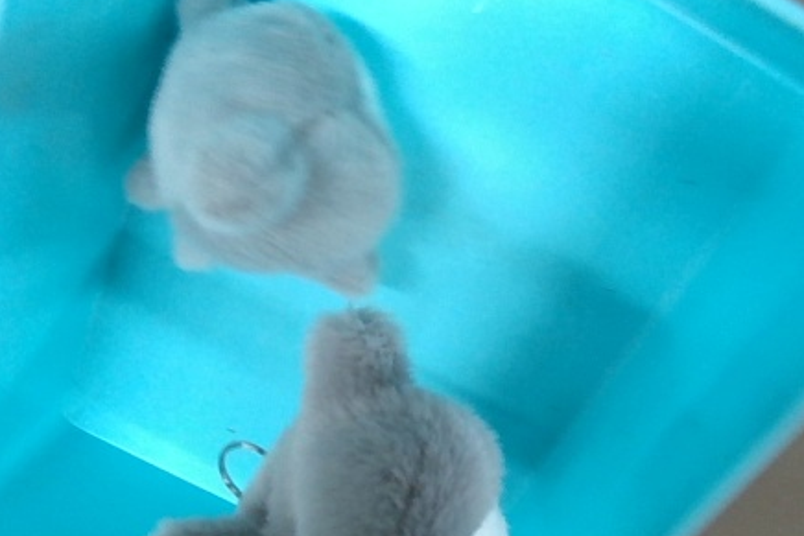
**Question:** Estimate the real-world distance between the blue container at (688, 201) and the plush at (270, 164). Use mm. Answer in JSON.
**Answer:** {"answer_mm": 165}

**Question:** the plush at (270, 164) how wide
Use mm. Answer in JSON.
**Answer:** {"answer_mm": 81}

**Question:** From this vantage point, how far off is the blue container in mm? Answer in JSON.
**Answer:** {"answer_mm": 276}

